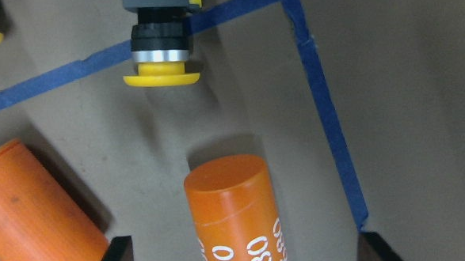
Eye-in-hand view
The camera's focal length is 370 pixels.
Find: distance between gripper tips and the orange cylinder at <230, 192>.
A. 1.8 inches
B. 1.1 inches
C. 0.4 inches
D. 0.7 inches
B
